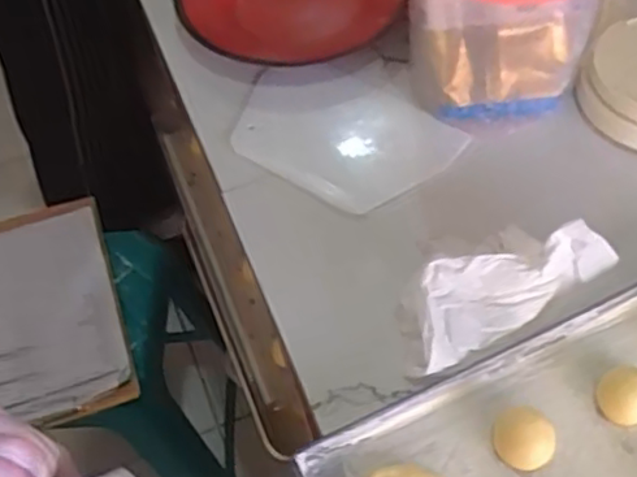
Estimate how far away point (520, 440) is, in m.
0.49
